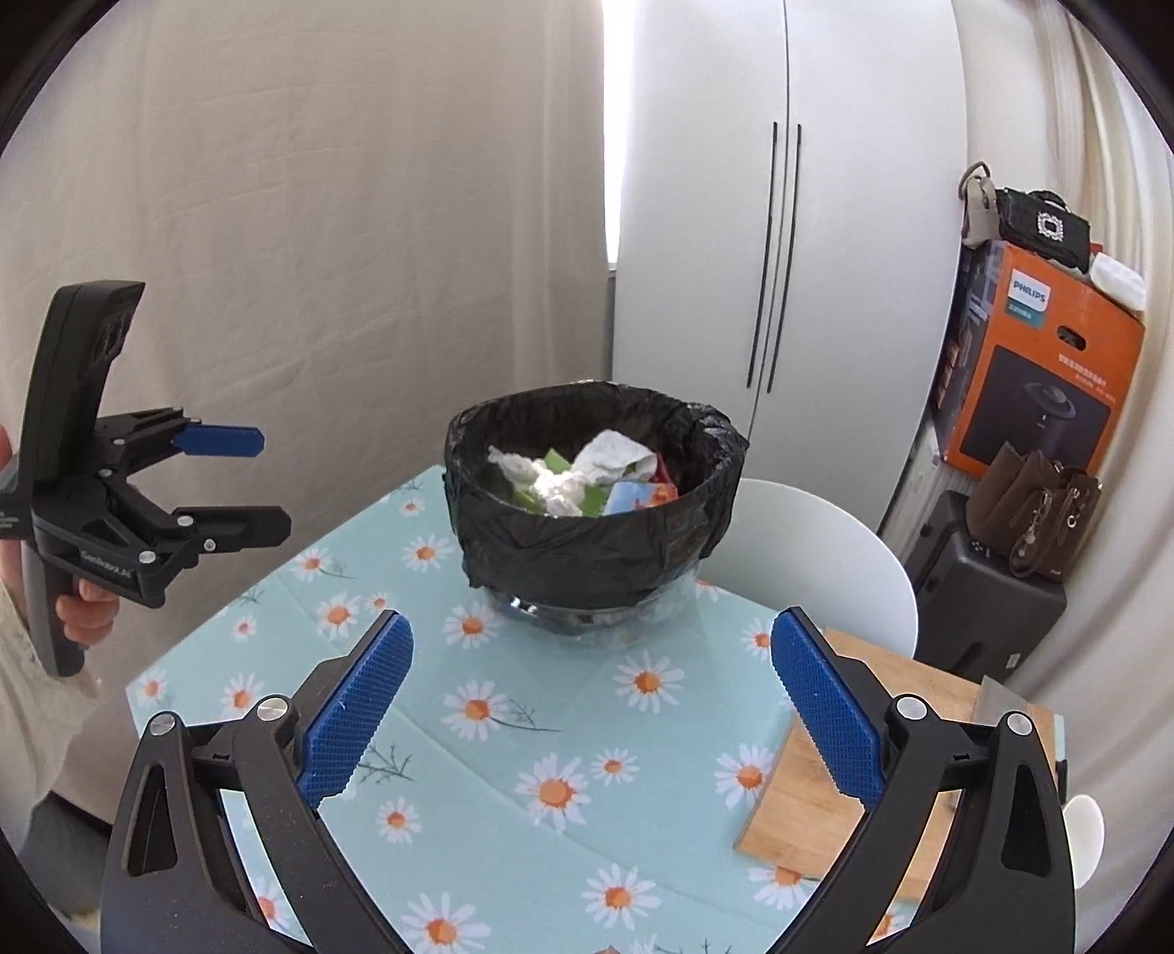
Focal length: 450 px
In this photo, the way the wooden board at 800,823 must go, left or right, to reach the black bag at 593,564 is left.
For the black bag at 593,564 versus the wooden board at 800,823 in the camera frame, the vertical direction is up.
